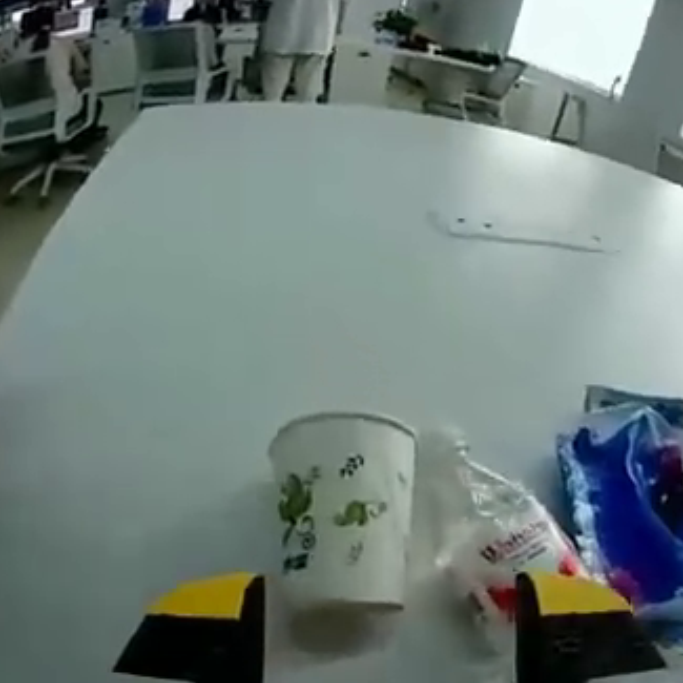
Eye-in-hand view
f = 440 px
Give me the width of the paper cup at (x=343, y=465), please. 5.6 cm
